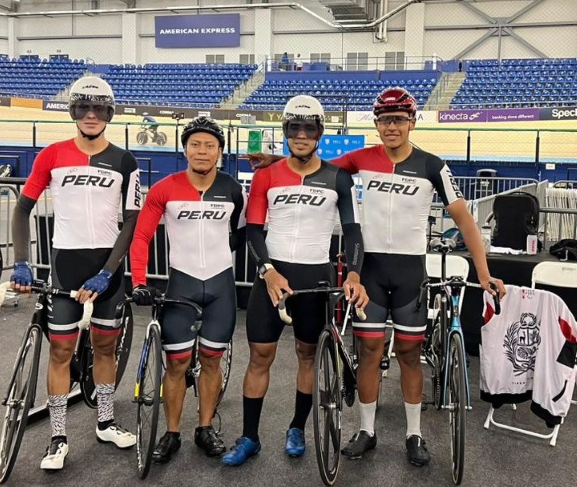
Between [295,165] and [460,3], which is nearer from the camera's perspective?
[295,165]

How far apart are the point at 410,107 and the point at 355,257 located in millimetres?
781

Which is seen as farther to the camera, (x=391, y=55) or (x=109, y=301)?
(x=391, y=55)

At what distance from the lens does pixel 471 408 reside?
3.67 m

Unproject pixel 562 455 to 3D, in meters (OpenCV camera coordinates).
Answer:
(1.45, 1.12, 3.13)

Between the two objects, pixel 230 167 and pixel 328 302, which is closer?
pixel 328 302

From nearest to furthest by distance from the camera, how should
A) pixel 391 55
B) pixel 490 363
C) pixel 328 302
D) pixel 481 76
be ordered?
pixel 328 302 → pixel 490 363 → pixel 481 76 → pixel 391 55

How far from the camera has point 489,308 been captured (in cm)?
346

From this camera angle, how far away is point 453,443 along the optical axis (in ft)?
9.14

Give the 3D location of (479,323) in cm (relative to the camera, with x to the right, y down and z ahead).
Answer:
(152, 64, 471)

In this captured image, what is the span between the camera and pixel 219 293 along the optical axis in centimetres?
293

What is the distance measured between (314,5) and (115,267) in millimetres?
22921

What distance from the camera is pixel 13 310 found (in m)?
5.70

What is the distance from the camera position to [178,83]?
72.3 ft

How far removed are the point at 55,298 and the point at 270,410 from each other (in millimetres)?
1493

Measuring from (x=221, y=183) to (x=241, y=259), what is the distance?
2931 mm

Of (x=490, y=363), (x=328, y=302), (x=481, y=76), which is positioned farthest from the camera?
(x=481, y=76)

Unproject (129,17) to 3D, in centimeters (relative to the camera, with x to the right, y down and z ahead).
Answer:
(-676, -965, 2520)

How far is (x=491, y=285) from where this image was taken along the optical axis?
283 centimetres

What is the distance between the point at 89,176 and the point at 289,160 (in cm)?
97

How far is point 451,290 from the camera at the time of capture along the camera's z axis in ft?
9.78

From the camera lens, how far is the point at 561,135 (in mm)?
13602

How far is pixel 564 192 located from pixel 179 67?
1876 centimetres
